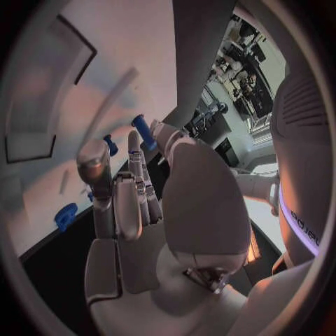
Question: What is the distance between the camera and the point at column 218, row 134?
Answer: 131.8 cm.

Question: I'd like to know which is nearer the camera: the point at column 198, row 122 or the small blue peg at column 143, row 130.
Answer: The small blue peg at column 143, row 130.

Question: depth of the point at column 108, row 119
Answer: 8.6 cm.

